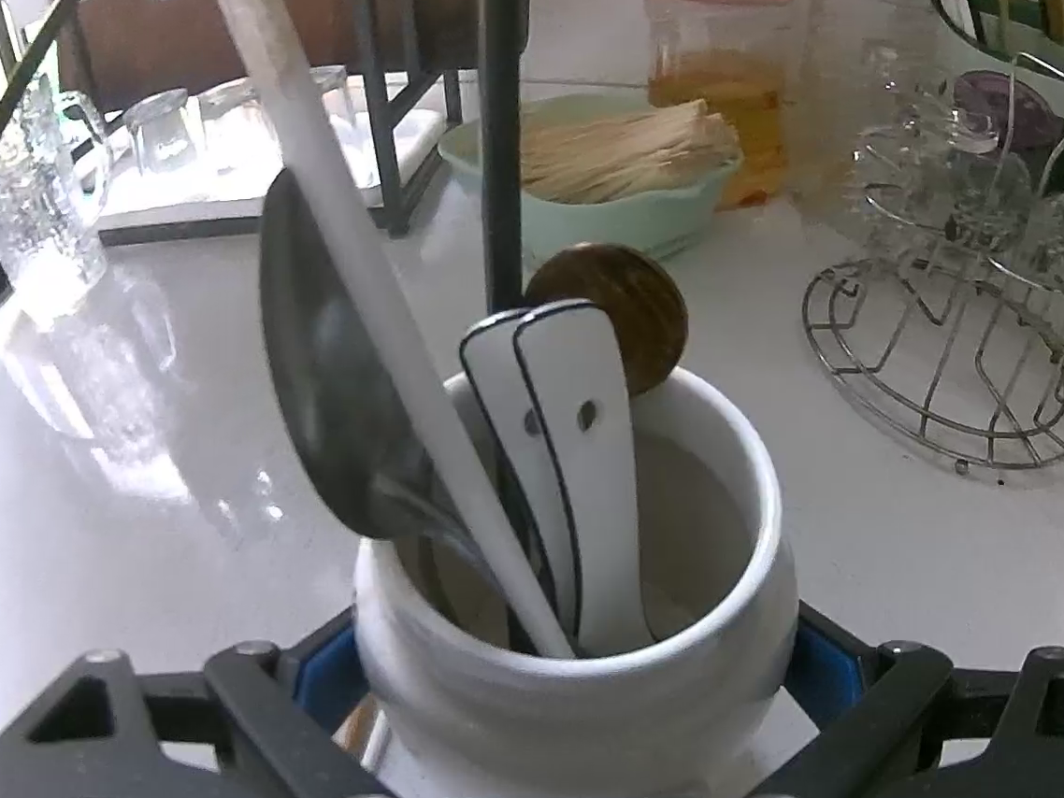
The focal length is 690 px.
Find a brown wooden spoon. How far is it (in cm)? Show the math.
Location: (627, 310)
Edges: (557, 254), (679, 360)
Size in pixels = sqrt((679 - 557)^2 + (360 - 254)^2) = 162 px
True size: about 2.7 cm
Distance from the camera = focal length * true size / size in pixels = 690 * 2.7 / 162 = 11.5 cm
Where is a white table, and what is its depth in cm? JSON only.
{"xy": [141, 450], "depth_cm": 28.8}
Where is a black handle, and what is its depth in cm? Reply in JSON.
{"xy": [501, 105], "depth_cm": 10.0}
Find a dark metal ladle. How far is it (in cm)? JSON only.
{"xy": [337, 376], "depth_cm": 7.3}
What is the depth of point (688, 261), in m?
0.382
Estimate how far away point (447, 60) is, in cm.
39.8
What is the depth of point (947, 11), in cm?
31.0
